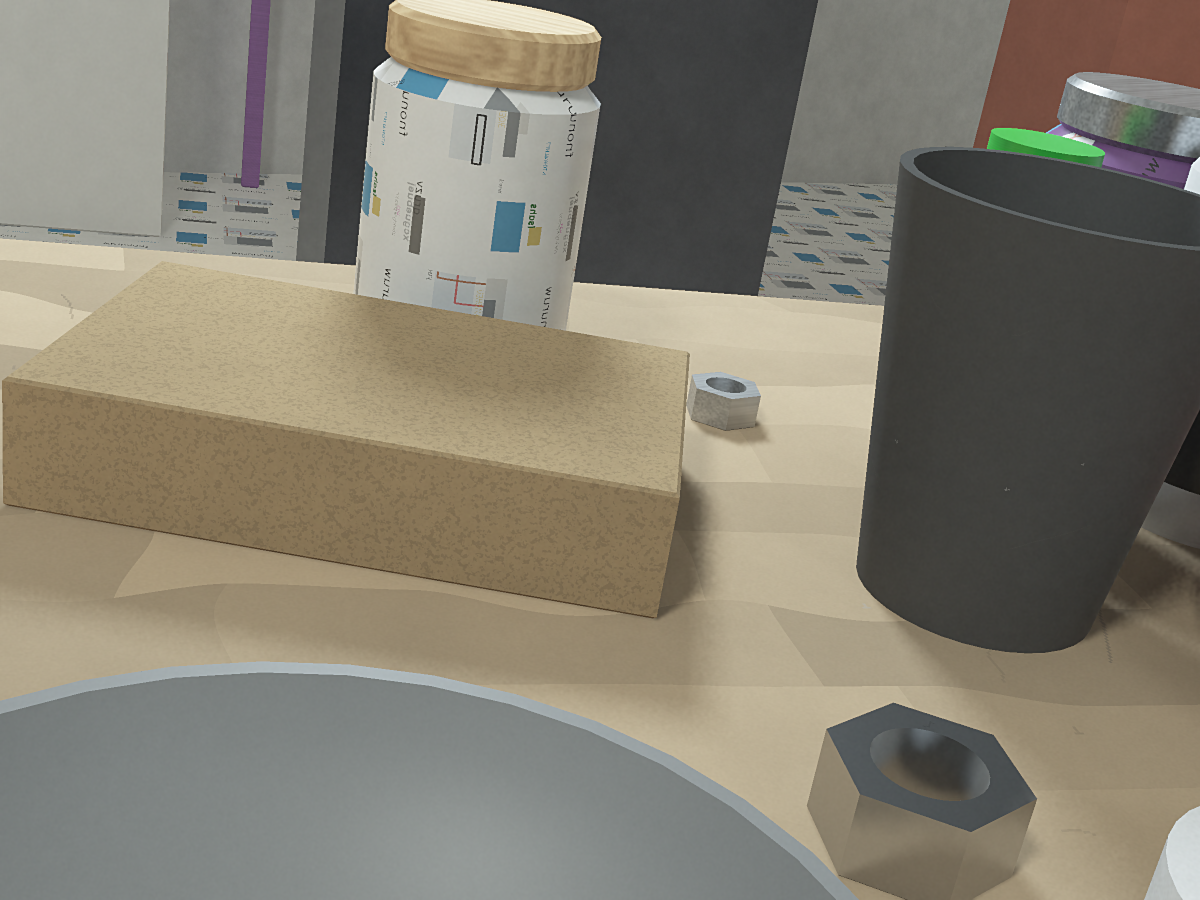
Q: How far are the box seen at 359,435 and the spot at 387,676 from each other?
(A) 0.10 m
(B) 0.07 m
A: A
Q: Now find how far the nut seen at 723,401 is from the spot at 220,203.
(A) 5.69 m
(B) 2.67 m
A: B
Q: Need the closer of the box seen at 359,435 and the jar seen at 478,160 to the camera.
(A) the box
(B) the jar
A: A
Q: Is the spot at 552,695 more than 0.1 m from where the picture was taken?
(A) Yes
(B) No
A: A
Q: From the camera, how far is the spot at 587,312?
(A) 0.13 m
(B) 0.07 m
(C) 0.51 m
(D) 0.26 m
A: C
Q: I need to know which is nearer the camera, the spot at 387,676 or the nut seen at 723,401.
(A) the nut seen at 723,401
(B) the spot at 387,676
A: B
